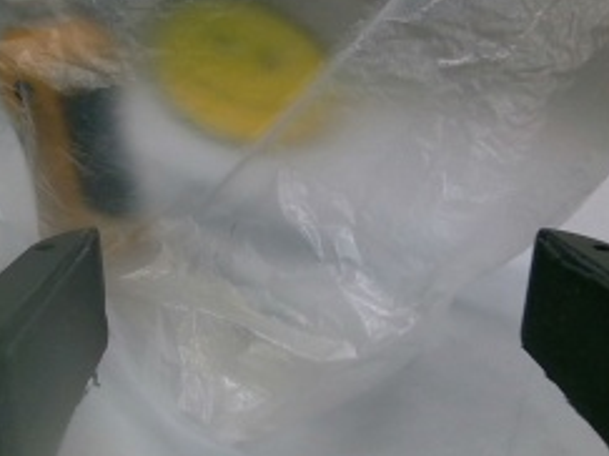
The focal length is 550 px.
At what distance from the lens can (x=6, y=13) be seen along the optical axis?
0.23 m

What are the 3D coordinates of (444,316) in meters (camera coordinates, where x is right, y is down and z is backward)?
(0.069, 0.044, -0.276)

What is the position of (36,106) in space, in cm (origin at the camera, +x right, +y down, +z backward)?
(-11.9, -5.4, -23.3)

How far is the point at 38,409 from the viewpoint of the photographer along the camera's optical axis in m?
0.07

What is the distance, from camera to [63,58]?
228 mm

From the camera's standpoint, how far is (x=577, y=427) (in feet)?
0.72

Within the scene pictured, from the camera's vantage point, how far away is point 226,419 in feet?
0.69

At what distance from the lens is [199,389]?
21.7 centimetres

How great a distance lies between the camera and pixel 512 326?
267mm

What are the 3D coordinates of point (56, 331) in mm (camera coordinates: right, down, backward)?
(-36, 15, -77)

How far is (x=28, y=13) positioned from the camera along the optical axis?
227mm

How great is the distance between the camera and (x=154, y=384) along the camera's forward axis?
229 mm
